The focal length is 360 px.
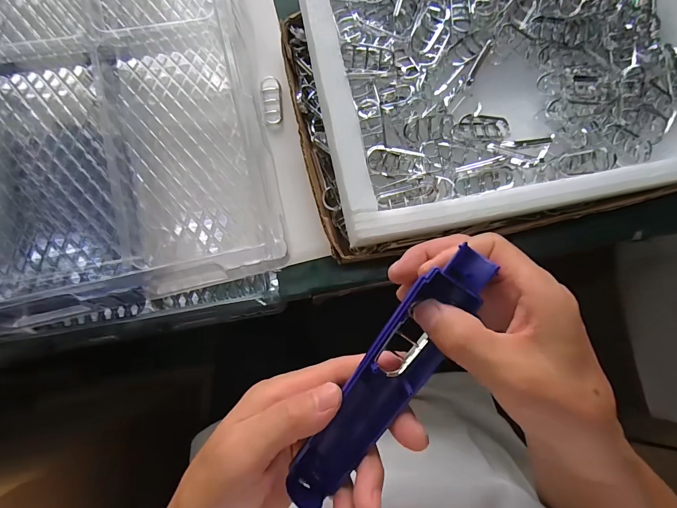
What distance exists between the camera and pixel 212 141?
11.76 inches

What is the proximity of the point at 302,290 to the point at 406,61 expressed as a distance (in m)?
0.226

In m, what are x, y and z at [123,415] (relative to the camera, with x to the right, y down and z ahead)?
(-0.363, 0.272, 0.610)

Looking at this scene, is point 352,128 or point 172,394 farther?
point 172,394

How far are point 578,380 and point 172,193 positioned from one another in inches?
11.66

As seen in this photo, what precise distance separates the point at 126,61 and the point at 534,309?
14.20 inches

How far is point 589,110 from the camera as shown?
0.322 metres

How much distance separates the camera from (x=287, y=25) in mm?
342

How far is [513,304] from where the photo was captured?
7.93 inches

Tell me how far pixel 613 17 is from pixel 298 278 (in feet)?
1.206

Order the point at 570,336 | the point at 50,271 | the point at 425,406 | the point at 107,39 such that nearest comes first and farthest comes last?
the point at 570,336 → the point at 50,271 → the point at 107,39 → the point at 425,406

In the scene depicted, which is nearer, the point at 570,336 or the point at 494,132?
the point at 570,336

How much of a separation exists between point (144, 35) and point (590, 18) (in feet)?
1.298

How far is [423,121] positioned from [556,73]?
0.133m

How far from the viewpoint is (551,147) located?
12.66 inches

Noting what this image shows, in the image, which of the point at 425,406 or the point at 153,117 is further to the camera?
the point at 425,406

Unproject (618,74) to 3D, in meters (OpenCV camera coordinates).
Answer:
(0.250, -0.161, 0.323)

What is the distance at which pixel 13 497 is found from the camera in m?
0.301

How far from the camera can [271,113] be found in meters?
0.371

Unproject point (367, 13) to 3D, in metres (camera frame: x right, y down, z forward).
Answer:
(0.026, -0.214, 0.321)

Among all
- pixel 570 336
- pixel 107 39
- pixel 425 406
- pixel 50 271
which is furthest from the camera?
pixel 425 406

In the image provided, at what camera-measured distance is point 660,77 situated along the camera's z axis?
0.330 metres

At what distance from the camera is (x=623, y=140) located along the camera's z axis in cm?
32.1
